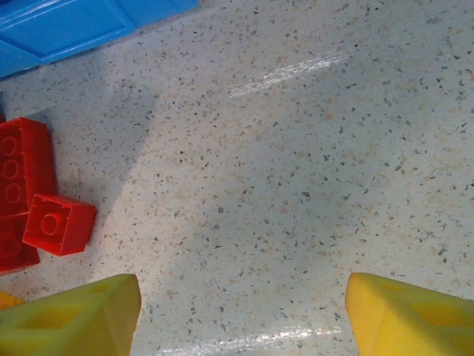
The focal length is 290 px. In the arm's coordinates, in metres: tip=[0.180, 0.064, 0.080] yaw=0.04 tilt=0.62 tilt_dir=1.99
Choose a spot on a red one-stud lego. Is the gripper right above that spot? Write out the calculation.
Red one-stud lego: at (60, 224)
Spot straight below the gripper: (274, 256)
Gap right in the image: about -0.128 m
Gap up in the image: about 0.019 m
Image right, in the arm's axes = (cos(yaw), sin(yaw)) = (cos(0.04), sin(0.04)) = (0.999, 0.040)
Image up, in the arm's axes = (-sin(yaw), cos(yaw)) = (-0.040, 0.999)
Move = gap right * image right + gap up * image up = -0.128 * (0.999, 0.040) + 0.019 * (-0.040, 0.999) = (-0.129, 0.014) m
Target = tip + move = (0.180, 0.064) + (-0.129, 0.014) = (0.051, 0.078) m
Length of the move = sqrt((-0.129)^2 + 0.014^2) = 0.130 m
Lined up (within 0.02 m)? 0.130 >= 0.02, so no
